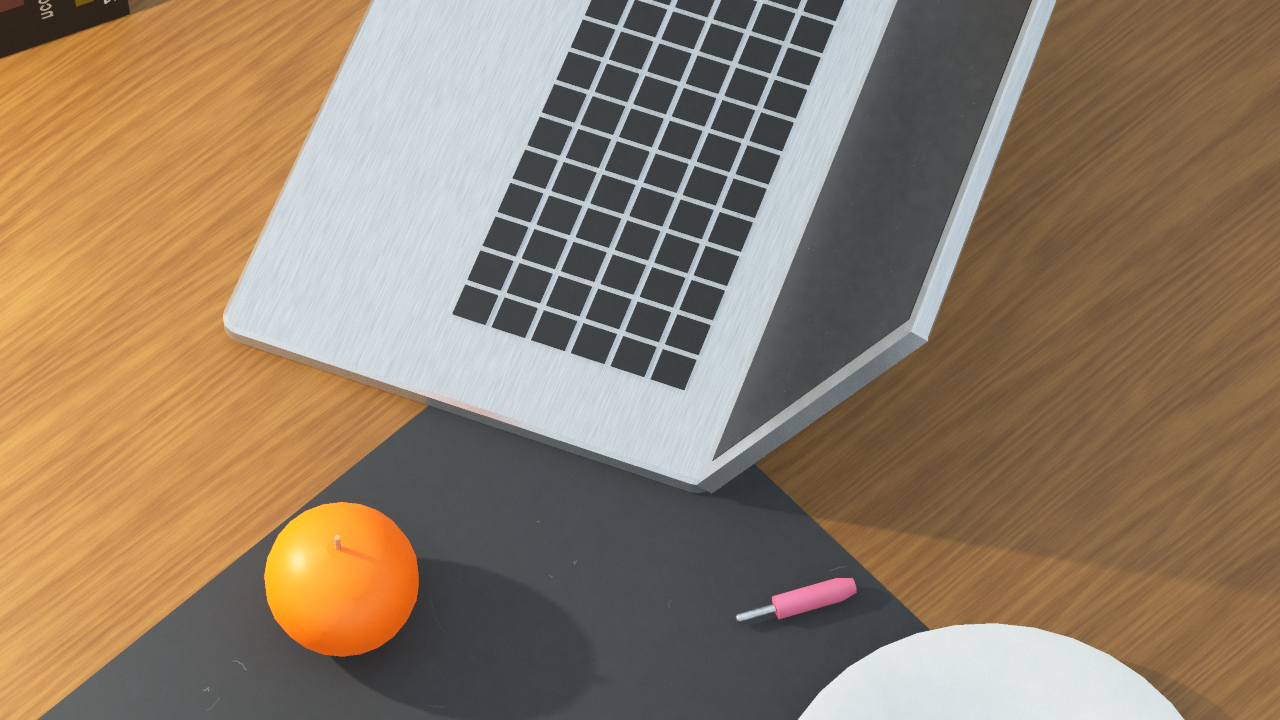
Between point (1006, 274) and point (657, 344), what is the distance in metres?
0.166

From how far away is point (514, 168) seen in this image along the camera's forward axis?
1.937m

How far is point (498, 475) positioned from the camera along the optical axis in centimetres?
187.5

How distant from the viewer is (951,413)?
1893 mm

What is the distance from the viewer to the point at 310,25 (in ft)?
6.522

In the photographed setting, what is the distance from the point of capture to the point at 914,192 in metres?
1.776

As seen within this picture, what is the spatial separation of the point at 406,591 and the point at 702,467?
0.497ft

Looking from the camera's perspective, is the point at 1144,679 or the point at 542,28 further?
the point at 542,28

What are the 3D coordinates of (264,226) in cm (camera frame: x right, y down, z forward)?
(-17.1, -6.1, 192.3)

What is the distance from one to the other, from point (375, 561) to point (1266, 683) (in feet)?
1.280

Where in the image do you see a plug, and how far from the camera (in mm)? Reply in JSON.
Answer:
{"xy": [804, 599], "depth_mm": 1837}

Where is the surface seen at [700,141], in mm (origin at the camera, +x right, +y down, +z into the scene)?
(28, -101, 1945)

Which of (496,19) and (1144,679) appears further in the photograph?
(496,19)

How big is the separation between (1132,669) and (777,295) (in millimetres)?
233

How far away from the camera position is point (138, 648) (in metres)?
1.833

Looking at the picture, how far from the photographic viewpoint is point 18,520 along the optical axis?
1863mm

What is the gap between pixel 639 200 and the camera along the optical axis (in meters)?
1.929
